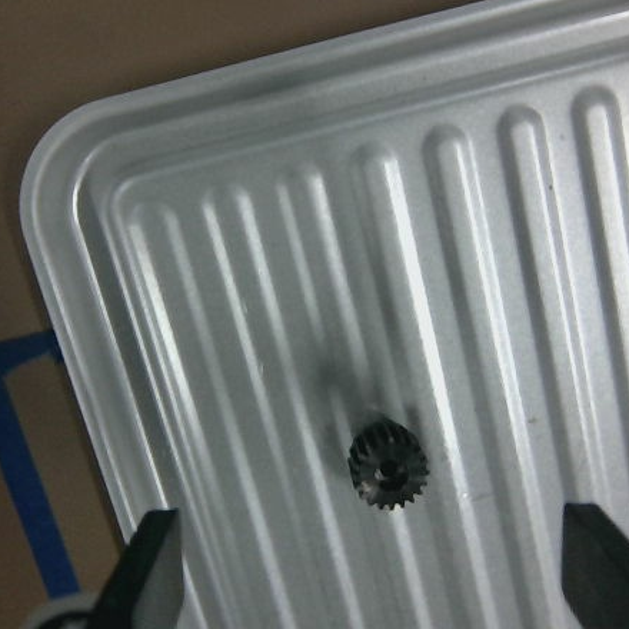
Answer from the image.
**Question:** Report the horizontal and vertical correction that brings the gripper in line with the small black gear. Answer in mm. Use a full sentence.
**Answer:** Getting the TCP in line with the small black gear takes 7 millimetres right and 7 millimetres up.

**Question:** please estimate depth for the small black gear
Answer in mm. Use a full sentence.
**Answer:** The camera sees the small black gear at a depth of 183 millimetres.

